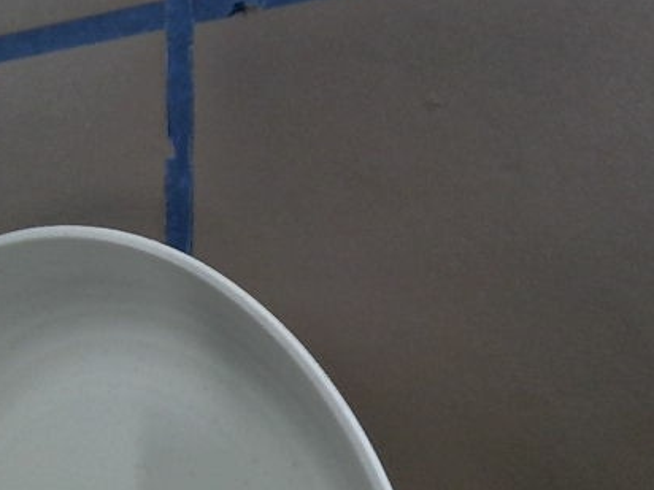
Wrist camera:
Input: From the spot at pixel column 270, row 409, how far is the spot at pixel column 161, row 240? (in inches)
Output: Around 3.0 inches.
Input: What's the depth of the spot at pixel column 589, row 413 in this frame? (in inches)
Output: Around 7.3 inches.
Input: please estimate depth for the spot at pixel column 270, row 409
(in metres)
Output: Around 0.195 metres.
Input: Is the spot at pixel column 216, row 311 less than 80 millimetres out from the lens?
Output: No.
